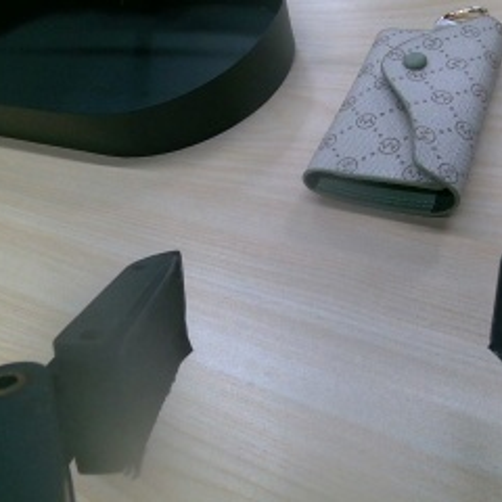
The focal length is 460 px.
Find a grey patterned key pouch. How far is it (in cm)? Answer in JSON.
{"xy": [396, 151], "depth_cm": 17.9}
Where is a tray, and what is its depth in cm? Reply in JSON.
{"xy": [122, 78], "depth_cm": 29.2}
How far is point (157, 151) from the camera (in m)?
0.239
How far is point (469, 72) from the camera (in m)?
0.192
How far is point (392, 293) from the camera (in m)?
0.167
